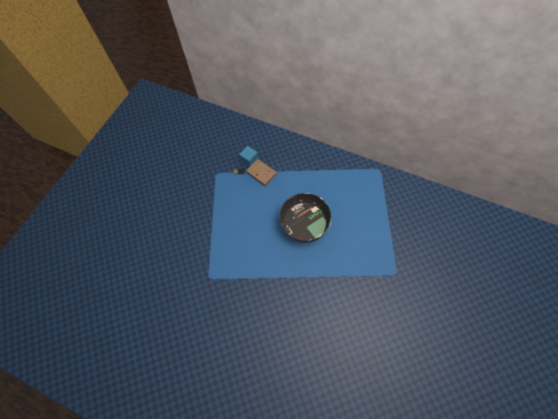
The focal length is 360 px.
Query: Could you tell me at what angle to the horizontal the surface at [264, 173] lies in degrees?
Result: 1
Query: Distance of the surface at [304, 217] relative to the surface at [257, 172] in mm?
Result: 188
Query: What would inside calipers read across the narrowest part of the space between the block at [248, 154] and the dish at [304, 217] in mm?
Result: 166
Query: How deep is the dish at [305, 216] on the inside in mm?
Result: 41
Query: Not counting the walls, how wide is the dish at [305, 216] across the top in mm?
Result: 131
